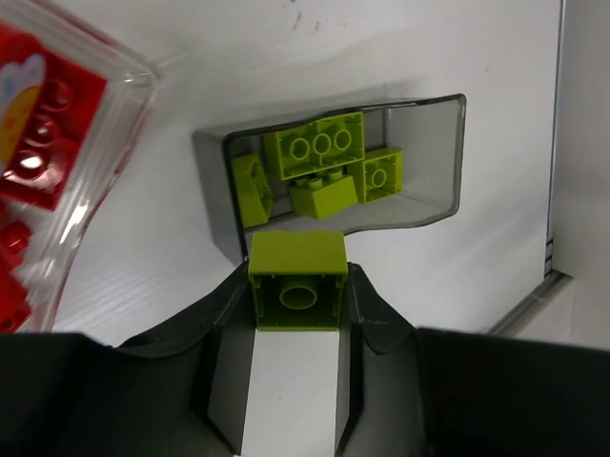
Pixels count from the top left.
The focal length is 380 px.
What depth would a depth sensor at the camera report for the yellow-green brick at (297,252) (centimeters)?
13.1 centimetres.
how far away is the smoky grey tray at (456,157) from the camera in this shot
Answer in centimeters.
24.6 centimetres.
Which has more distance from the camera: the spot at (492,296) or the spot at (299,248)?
The spot at (492,296).
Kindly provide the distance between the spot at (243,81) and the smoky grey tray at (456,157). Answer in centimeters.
14.4 centimetres.
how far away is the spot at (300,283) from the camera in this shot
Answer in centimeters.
12.6 centimetres.
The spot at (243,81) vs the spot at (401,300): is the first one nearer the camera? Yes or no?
Yes.
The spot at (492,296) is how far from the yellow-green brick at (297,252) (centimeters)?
40.9 centimetres.
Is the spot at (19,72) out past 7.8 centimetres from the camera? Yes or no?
Yes.
